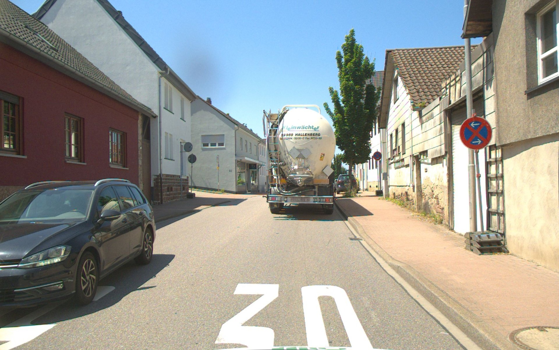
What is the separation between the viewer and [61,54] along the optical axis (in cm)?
1555

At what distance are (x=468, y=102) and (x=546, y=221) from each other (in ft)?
16.4

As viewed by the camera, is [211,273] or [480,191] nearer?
[211,273]

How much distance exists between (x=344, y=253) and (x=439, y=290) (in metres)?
3.57

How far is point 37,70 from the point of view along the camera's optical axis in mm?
12978

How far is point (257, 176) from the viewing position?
205 feet

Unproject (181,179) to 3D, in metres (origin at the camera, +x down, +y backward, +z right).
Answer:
(0.43, -30.08, -6.55)

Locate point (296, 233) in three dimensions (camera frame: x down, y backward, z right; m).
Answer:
(1.54, -12.46, 0.33)

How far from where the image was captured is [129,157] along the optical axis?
2095 centimetres

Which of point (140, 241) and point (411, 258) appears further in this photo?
point (411, 258)

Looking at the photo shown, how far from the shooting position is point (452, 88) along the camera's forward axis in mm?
12128

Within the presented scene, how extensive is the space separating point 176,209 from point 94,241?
1631 cm

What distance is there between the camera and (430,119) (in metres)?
14.3

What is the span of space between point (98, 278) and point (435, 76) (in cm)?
1531

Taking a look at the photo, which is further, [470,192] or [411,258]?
[470,192]

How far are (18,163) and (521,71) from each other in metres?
11.5

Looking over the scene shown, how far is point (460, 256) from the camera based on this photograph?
8148 mm

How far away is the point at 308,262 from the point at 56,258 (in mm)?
4236

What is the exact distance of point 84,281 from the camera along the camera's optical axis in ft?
18.5

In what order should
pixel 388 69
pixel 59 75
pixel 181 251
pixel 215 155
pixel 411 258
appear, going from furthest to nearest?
pixel 215 155
pixel 388 69
pixel 59 75
pixel 181 251
pixel 411 258

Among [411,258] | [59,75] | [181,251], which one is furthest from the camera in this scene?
[59,75]

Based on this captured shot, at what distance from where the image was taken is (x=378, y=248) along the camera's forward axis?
1002cm

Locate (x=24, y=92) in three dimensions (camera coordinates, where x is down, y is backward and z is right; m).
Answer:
(-1.98, -12.31, -6.80)
